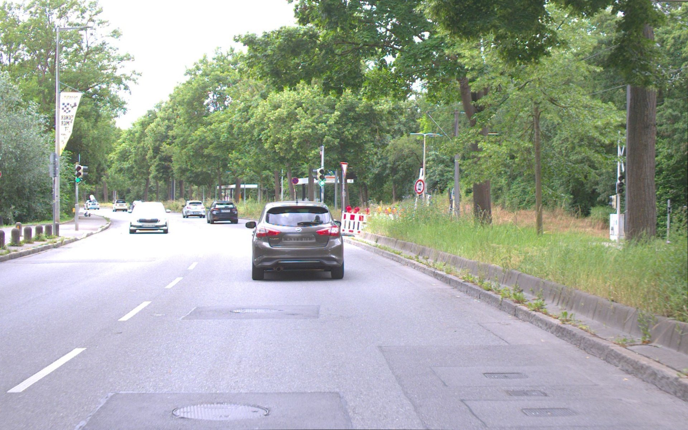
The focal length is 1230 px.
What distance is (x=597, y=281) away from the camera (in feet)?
48.1

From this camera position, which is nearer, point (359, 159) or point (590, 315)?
point (590, 315)

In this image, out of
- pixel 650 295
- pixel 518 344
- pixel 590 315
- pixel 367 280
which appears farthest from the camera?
pixel 367 280

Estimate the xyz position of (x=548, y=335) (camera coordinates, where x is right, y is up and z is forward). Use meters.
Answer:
(2.33, -1.40, 13.87)

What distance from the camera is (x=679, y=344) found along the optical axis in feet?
35.7

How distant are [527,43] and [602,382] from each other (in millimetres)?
8721

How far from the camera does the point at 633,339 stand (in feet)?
40.1

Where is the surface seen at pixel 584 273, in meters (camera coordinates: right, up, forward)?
(3.08, -0.79, 15.56)

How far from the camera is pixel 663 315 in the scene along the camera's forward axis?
1164 cm

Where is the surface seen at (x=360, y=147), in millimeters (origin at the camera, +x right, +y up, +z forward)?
(964, 3218, 62588)

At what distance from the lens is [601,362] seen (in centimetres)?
1147

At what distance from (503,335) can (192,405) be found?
568 centimetres

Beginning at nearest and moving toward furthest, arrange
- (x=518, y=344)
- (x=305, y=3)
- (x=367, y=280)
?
(x=518, y=344), (x=367, y=280), (x=305, y=3)

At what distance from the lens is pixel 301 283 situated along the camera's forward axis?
75.0ft

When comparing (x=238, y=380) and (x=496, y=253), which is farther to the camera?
(x=496, y=253)

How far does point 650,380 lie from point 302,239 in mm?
12706

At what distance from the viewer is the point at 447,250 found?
26327 millimetres

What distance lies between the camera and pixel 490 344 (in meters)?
13.2

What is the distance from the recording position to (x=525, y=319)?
15.9 metres

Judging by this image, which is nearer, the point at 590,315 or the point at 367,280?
the point at 590,315

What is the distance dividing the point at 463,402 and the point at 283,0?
27.7m

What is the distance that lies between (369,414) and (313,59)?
27339mm

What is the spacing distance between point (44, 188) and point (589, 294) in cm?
6492
